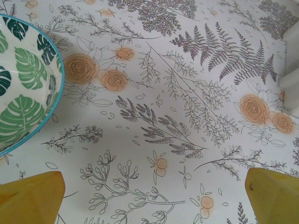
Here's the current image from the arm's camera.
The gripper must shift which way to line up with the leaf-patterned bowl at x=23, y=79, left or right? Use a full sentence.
For alignment with the leaf-patterned bowl at x=23, y=79, the direction of travel is left.

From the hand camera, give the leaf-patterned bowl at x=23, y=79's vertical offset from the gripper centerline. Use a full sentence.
To line the gripper up with the leaf-patterned bowl at x=23, y=79 in its own frame, it must move 2.4 cm up.

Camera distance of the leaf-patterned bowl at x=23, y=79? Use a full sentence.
The distance from the camera to the leaf-patterned bowl at x=23, y=79 is 17.5 cm.

